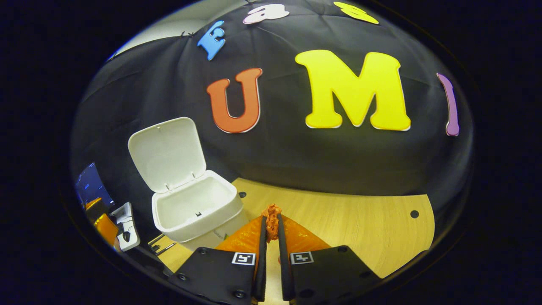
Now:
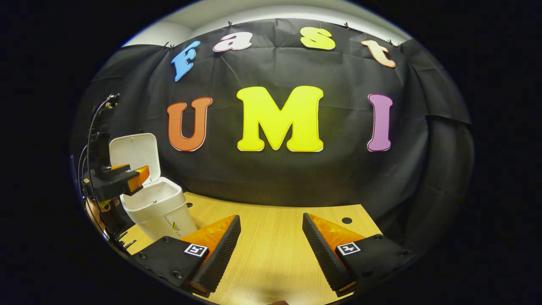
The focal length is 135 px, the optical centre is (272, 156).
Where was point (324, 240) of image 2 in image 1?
on the gripper
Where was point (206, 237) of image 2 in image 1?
on the gripper
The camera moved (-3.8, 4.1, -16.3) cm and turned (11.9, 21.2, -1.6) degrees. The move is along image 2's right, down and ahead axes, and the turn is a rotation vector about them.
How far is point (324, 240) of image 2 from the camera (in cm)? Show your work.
Same point in image 1: it moves with the camera, so can't triangulate
Depth by eye ≈ 8.2 cm
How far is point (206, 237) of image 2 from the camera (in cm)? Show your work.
Same point in image 1: it moves with the camera, so can't triangulate
Depth by eye ≈ 8.4 cm
